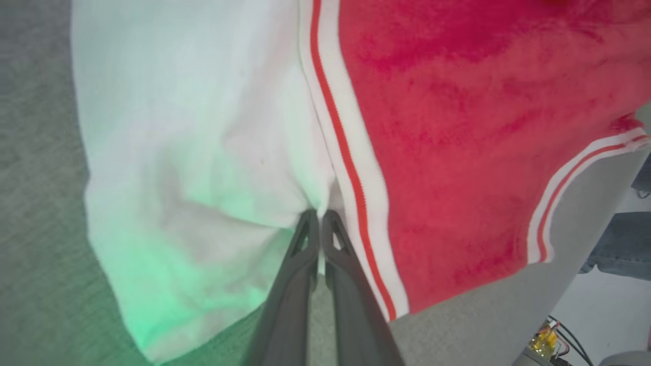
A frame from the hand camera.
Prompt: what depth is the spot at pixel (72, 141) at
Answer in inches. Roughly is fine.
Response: 3 in.

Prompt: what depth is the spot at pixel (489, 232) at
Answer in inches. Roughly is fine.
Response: 6 in.

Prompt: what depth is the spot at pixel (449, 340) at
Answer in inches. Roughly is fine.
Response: 6 in.

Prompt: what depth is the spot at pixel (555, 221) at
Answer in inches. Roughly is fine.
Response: 7 in.

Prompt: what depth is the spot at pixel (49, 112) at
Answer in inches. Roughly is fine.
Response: 3 in.

